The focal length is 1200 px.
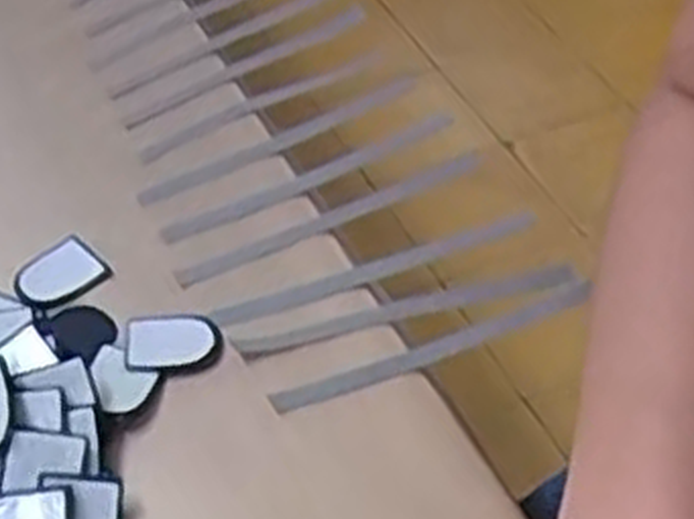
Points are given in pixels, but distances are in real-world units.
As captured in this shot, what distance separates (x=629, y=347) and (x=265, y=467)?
12.4 cm

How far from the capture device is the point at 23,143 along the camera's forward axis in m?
0.520

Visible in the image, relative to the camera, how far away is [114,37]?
56.9cm

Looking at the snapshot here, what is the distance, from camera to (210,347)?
1.413 feet

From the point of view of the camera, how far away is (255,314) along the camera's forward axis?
0.444 metres

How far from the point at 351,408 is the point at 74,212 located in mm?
150

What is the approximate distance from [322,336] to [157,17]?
8.64 inches

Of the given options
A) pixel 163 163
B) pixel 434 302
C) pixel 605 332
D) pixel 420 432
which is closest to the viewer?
pixel 605 332

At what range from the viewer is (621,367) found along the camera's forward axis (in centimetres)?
35.7

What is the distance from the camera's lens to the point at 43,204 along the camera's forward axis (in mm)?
490

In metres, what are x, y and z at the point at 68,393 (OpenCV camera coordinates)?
(-0.093, 0.045, 0.398)

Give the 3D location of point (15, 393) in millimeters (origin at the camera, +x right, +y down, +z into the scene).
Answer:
(-109, 44, 390)

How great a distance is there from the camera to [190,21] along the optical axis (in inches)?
22.66

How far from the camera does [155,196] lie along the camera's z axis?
0.490 m

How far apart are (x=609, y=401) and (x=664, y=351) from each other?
22mm

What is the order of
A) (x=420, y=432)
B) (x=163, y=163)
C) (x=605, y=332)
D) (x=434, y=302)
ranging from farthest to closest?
(x=163, y=163), (x=434, y=302), (x=420, y=432), (x=605, y=332)

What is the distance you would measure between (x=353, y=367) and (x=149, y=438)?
7.5 centimetres

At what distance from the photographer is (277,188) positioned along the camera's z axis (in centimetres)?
49.1

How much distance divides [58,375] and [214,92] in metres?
0.179

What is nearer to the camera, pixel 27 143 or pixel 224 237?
pixel 224 237

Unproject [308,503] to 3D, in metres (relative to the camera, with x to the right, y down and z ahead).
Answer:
(-0.013, 0.079, 0.389)

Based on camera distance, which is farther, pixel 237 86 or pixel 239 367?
pixel 237 86
